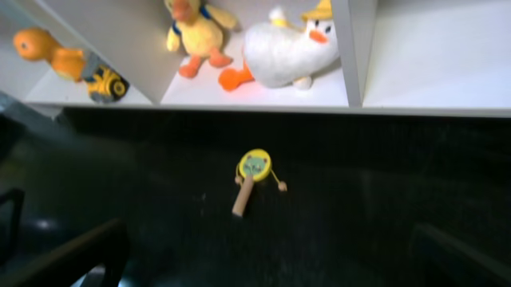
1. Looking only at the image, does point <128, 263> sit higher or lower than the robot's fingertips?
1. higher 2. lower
2. lower
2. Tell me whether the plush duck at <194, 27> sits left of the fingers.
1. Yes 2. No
1. Yes
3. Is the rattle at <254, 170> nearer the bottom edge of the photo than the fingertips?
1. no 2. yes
1. no
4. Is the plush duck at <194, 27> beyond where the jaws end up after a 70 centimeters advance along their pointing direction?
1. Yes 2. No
2. No
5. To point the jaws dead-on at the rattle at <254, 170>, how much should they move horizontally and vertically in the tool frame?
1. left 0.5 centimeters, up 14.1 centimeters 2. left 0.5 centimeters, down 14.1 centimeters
2. left 0.5 centimeters, down 14.1 centimeters
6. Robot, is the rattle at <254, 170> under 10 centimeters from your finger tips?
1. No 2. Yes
1. No
